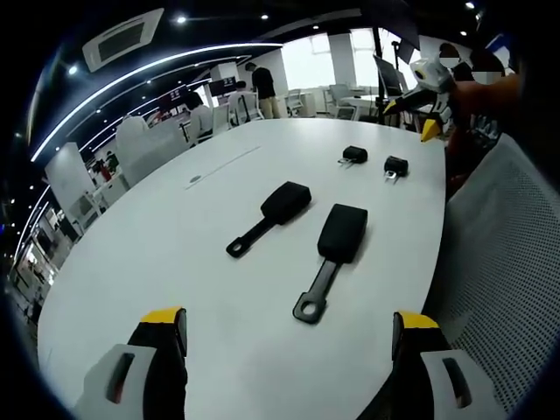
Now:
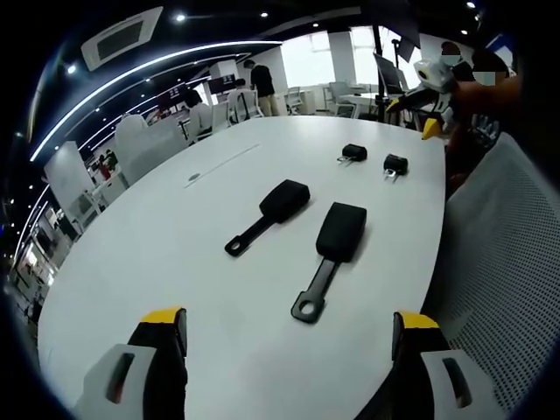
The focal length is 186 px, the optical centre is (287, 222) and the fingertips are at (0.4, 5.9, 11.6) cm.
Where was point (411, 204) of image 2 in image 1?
[409, 207]
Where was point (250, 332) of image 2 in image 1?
[248, 333]
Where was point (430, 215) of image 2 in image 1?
[431, 217]
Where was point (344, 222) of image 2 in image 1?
[345, 223]
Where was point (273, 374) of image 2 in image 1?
[270, 374]
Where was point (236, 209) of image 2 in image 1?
[237, 210]
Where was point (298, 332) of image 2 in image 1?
[299, 333]
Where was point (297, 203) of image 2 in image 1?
[299, 205]
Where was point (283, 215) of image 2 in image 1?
[284, 217]
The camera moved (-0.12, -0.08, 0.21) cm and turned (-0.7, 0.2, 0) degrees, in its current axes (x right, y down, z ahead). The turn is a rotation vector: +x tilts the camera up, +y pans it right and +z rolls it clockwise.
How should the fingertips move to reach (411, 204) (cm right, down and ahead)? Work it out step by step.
Same point in image 1: (409, 207)
Lens distortion: too large to triangulate
Estimated depth ≈ 25.6 cm
Right of the camera ≈ 20.6 cm
Down from the camera ≈ -3.0 cm
Offset = (right, down, depth) - fingertips = (20.6, -3.0, 25.6) - (0.4, 5.9, 11.6) = (20.2, -8.9, 14.0) cm
Between the fingers? no
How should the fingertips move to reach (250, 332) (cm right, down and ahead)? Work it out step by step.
Same point in image 1: (248, 333)
Lens distortion: too large to triangulate
Estimated depth ≈ 16.6 cm
Right of the camera ≈ -3.8 cm
Down from the camera ≈ 11.4 cm
Offset = (right, down, depth) - fingertips = (-3.8, 11.4, 16.6) - (0.4, 5.9, 11.6) = (-4.2, 5.5, 5.0) cm
Between the fingers? no
